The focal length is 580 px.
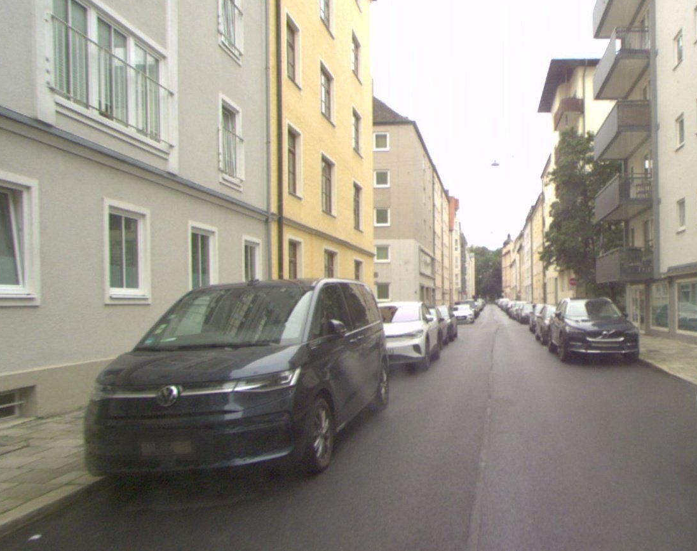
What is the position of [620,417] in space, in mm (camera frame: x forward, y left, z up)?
(7245, -3728, -1959)

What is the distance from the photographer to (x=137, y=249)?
421 inches

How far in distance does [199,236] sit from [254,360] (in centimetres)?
740

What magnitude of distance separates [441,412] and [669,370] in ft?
20.9

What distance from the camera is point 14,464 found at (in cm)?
696

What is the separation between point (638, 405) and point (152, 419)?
6788mm

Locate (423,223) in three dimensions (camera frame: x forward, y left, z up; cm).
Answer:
(4675, -637, 417)

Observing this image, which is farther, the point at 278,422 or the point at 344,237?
the point at 344,237

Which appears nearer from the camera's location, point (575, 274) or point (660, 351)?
point (660, 351)

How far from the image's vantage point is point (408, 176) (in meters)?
42.7

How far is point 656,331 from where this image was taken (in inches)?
783

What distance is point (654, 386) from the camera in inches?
393

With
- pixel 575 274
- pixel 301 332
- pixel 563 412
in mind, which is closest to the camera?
pixel 301 332

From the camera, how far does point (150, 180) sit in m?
10.9

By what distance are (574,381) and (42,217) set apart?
903 centimetres

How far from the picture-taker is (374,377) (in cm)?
786

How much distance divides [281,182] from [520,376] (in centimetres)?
858

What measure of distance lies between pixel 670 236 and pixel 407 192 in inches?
1018

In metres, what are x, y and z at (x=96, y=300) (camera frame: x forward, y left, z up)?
(9.62, 3.47, -0.40)

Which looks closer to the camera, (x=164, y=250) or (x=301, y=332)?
(x=301, y=332)

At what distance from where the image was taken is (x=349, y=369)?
6686 millimetres

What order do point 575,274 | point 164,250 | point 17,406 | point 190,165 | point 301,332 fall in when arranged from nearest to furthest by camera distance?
point 301,332, point 17,406, point 164,250, point 190,165, point 575,274

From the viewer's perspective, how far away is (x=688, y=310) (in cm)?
1638
